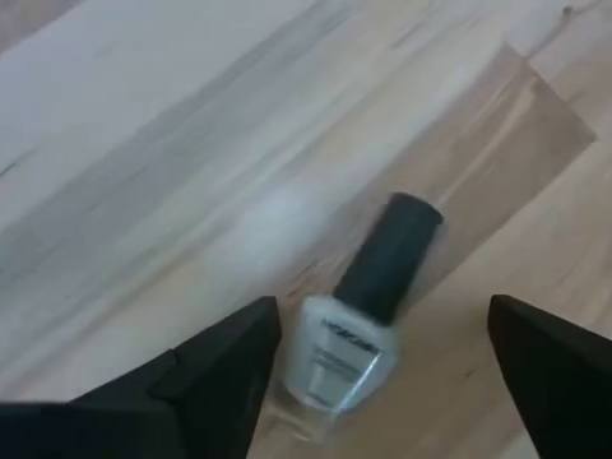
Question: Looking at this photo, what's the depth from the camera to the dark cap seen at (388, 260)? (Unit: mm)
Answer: 107

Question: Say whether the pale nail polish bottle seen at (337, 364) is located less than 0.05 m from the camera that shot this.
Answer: no

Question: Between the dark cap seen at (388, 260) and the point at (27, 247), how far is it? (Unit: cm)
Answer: 9.4

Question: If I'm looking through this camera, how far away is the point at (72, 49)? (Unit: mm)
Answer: 121

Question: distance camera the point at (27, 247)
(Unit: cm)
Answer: 11.4

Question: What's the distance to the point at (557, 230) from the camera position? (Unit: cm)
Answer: 11.0

